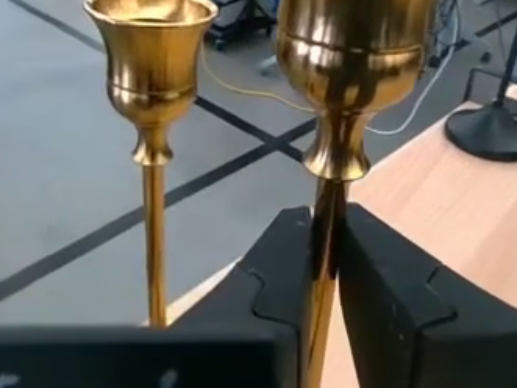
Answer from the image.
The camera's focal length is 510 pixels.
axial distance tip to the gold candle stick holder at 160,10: 0.030 m.
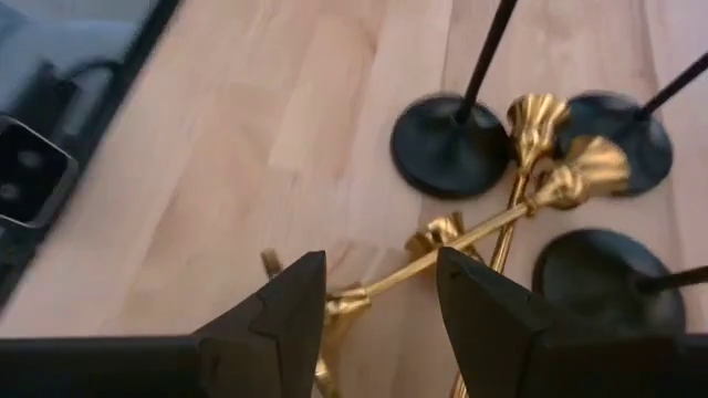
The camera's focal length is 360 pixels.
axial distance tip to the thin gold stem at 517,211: 0.055 m.
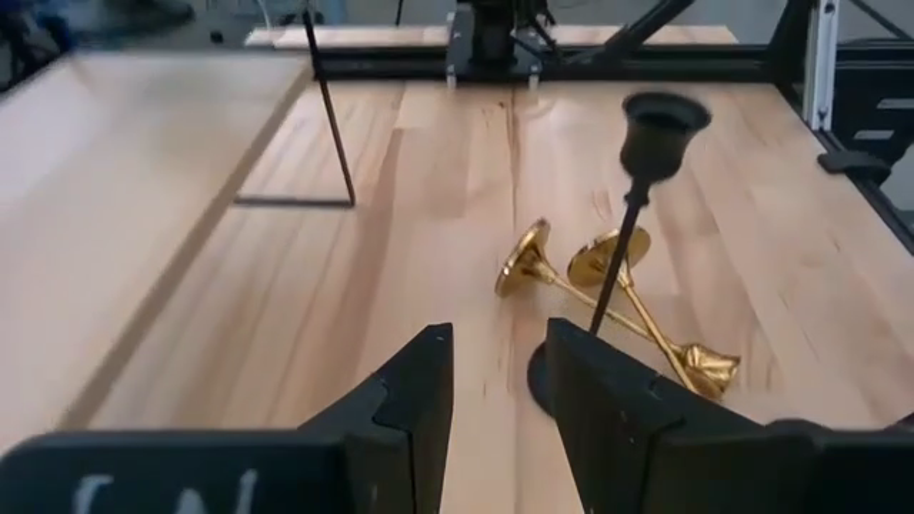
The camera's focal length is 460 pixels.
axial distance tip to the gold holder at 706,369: 0.156 m.
